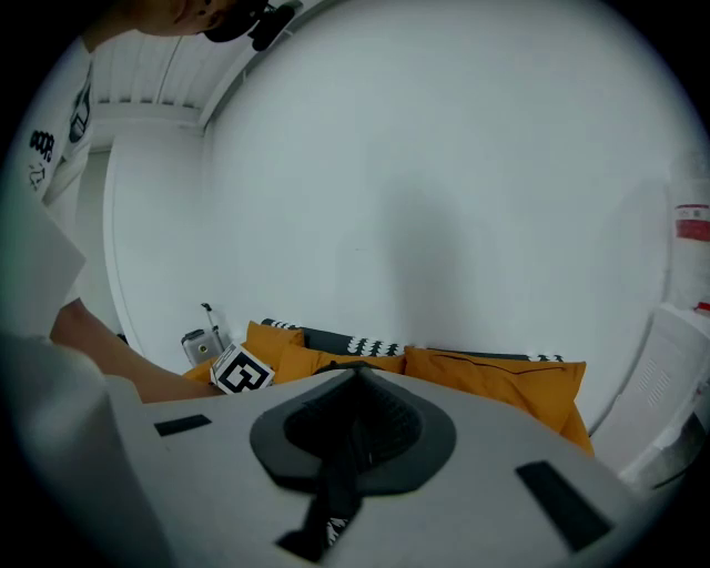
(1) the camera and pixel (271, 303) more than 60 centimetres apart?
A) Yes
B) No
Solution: A
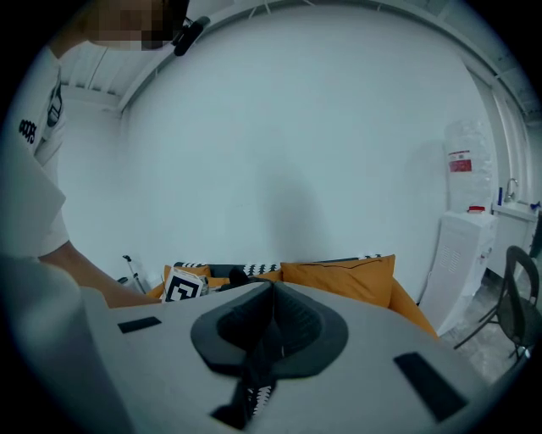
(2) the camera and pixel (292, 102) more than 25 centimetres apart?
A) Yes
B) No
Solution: A
